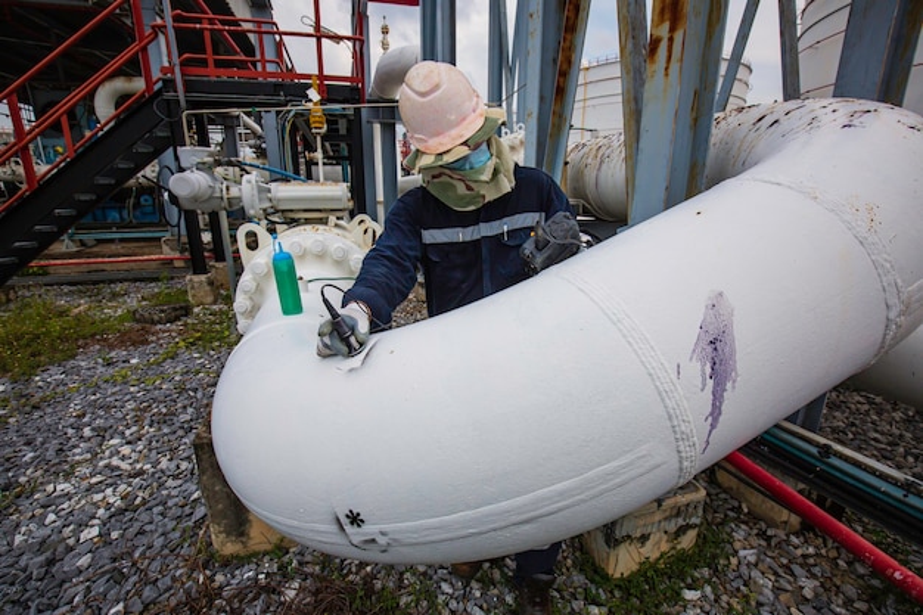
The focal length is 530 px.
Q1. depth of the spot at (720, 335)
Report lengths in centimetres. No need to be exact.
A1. 100 cm.

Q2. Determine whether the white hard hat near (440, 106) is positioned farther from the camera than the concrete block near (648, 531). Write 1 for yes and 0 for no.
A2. 0

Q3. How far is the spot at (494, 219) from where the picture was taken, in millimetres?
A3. 1657 mm.

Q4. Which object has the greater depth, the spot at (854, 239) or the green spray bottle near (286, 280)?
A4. The green spray bottle near (286, 280).

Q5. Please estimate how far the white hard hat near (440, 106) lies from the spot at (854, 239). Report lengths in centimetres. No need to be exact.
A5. 98 cm.

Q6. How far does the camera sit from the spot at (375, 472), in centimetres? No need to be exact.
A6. 104 cm.

